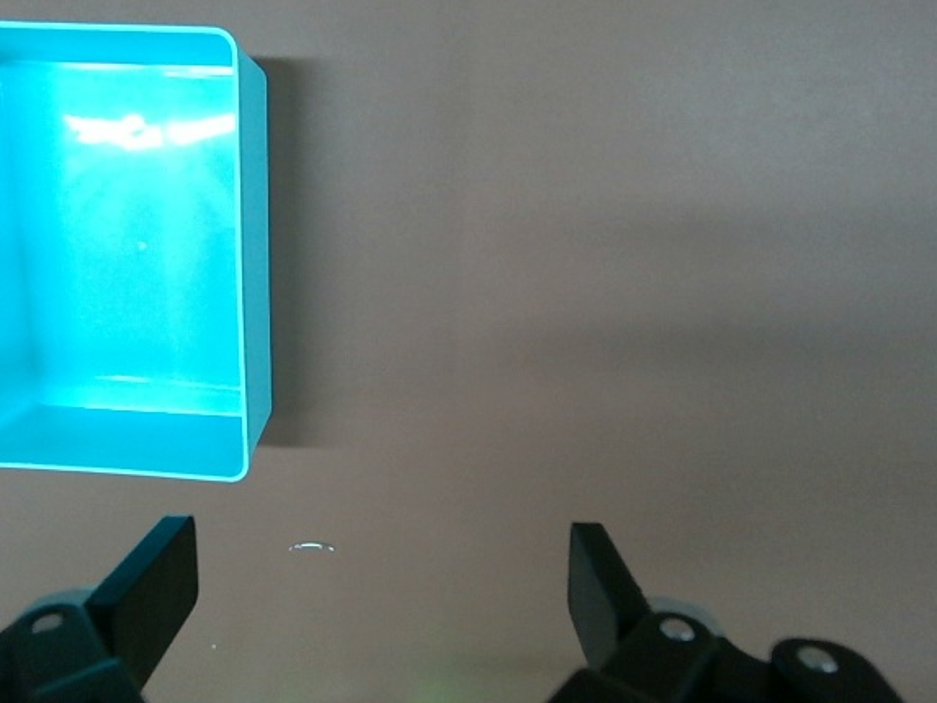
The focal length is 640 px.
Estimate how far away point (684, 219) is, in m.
0.521
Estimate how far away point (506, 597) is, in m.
0.612
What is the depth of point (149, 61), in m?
0.499
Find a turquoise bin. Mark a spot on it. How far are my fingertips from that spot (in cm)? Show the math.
Where the fingertips would meet: pixel (384, 557), depth ≈ 16.4 cm
Turquoise bin: pixel (82, 162), depth ≈ 52.9 cm
Ahead = object depth − fingertip depth = 52.9 − 16.4 = 36.5 cm
Right of the fingertips ≈ -27.7 cm
Down from the fingertips ≈ -19.3 cm
Distance = √(ahead² + right² + down²) = √(36.5² + (-27.7)² + (-19.3)²) = 49.7 cm
